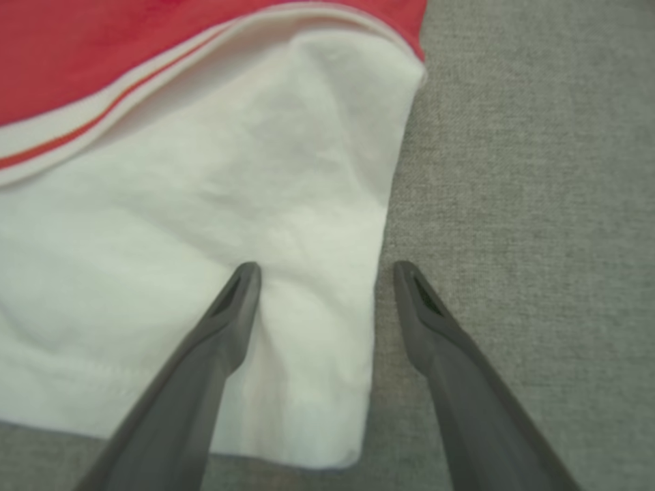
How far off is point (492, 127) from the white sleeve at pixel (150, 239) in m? 0.108 m
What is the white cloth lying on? A grey fabric surface
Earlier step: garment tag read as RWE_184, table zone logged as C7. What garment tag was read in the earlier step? The garment tag was read as RWE_184.
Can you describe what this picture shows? Two dark gripper fingers reach toward the edge of a white and red piece of cloth that lies on a grey fabric surface.
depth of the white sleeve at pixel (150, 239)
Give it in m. 0.092 m
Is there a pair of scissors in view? No
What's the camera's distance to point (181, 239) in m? 0.093 m
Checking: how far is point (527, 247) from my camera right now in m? 0.097 m
